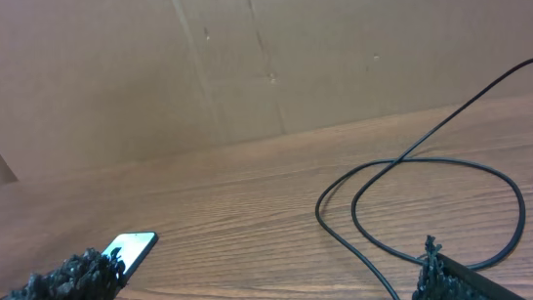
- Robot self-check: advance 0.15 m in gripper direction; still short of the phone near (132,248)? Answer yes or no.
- yes
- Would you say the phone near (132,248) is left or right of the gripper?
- left
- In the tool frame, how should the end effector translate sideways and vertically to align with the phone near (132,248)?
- left 0.191 m, down 0.231 m
